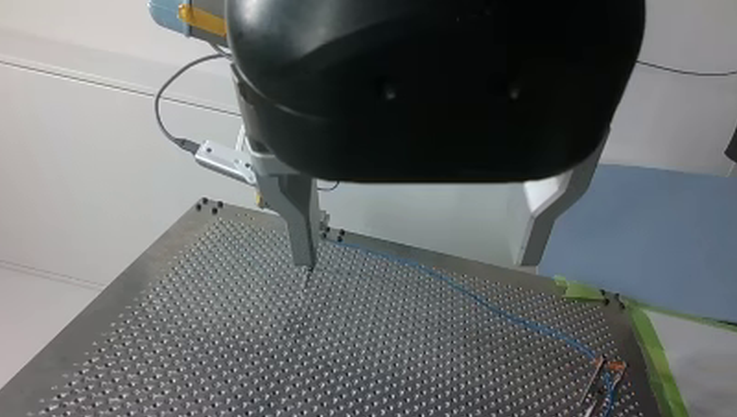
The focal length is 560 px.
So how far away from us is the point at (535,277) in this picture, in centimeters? Maybe 104.9 cm.
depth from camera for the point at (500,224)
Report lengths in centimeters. Roughly 155.4 cm from the viewpoint.
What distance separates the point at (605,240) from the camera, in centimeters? Roughly 119.9 cm from the viewpoint.
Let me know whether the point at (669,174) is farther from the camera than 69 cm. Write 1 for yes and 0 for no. 1
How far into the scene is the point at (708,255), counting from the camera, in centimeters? Around 117.0 cm.
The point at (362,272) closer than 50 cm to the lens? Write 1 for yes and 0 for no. 0
